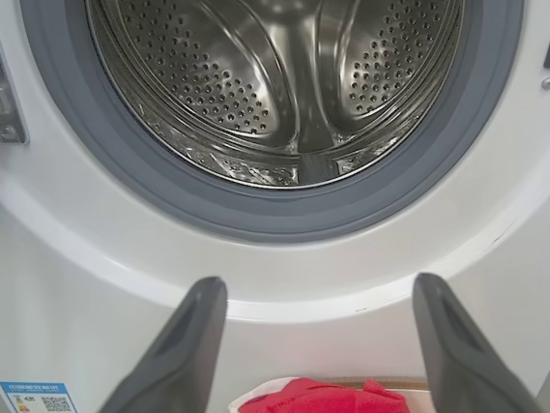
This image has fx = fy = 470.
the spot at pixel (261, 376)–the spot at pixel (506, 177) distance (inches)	12.5
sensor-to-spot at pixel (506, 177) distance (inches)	14.4
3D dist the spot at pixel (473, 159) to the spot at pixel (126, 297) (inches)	12.6
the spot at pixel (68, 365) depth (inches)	18.2
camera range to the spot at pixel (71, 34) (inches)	12.6
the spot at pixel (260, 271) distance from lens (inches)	17.5
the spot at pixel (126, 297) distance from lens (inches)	16.6
